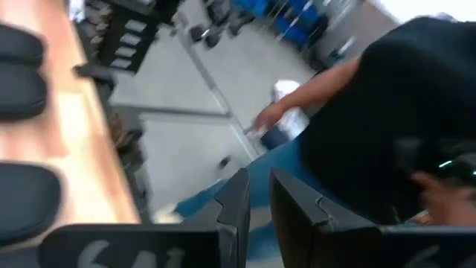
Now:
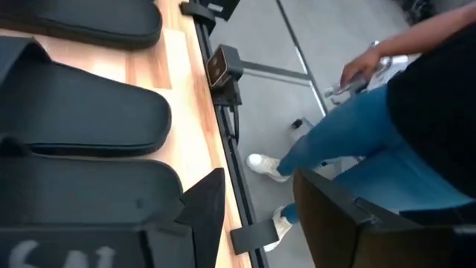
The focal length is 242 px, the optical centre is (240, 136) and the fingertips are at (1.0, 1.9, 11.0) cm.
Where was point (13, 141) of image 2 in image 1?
out of view
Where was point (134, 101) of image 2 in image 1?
[14, 180]
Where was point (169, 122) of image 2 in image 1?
[62, 197]
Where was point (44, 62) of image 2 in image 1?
out of view
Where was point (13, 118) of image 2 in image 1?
out of view
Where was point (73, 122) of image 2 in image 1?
out of view
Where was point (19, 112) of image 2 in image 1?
out of view
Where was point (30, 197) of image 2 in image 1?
out of view
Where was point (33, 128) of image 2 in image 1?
out of view
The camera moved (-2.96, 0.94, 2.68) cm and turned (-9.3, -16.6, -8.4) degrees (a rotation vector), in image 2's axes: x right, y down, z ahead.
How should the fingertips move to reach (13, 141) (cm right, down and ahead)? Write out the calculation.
Same point in image 1: out of view, so can't triangulate
Depth ≈ 17.9 cm
Right of the camera ≈ -17.1 cm
Down from the camera ≈ 0.4 cm
Offset = (right, down, depth) - fingertips = (-17.1, 0.4, 17.9) - (1.0, 1.9, 11.0) = (-18.1, -1.5, 6.9) cm
Between the fingers? no
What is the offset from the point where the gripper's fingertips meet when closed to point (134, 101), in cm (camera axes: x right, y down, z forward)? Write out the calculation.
Same point in image 1: (14, 180)
Lens distortion: small, but the shift is too small to rely on once the turn is undone
Depth ≈ 25.2 cm
Right of the camera = (x - centre x) · depth / focal length = (134 - 240) · 25.2 / 242 = -11.0 cm
Down from the camera = (y - centre y) · depth / focal length = (101 - 136) · 25.2 / 242 = -3.6 cm
Offset = (right, down, depth) - fingertips = (-11.0, -3.6, 25.2) - (1.0, 1.9, 11.0) = (-12.0, -5.5, 14.2) cm
Between the fingers? no
